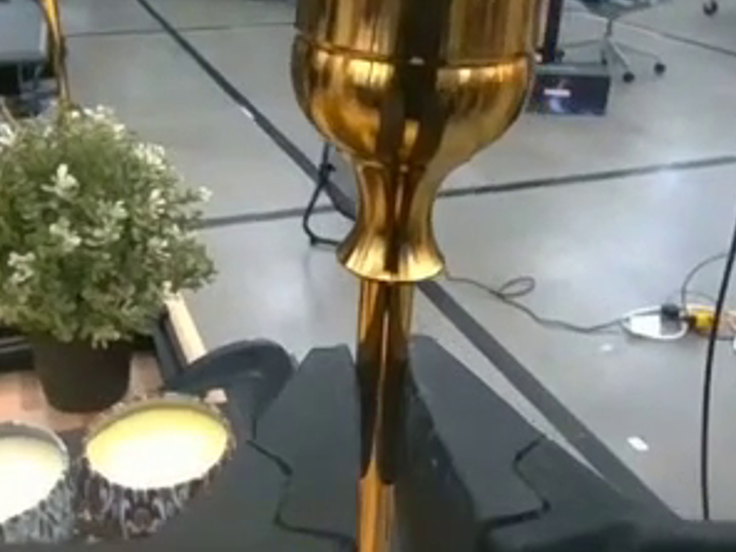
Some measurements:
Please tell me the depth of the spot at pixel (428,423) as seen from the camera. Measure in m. 0.08 m from the camera.
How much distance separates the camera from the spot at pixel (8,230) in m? It's roughly 0.49 m from the lens.
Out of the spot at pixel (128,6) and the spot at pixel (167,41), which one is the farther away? the spot at pixel (128,6)
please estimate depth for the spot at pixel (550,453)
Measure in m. The camera is 0.07 m from the spot at pixel (550,453).
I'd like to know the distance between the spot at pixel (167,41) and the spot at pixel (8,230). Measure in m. They're about 5.41 m apart.
